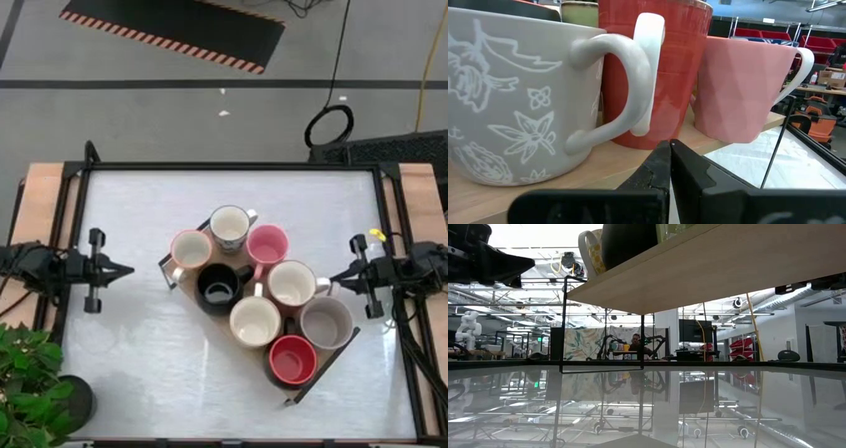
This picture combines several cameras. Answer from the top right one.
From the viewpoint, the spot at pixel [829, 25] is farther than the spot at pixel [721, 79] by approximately 3913 mm.
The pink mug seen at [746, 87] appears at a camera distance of 183 mm.
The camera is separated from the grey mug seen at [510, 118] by 94 mm.
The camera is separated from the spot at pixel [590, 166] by 142 mm.
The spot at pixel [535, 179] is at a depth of 113 mm.
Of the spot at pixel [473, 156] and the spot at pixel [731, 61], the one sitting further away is the spot at pixel [731, 61].
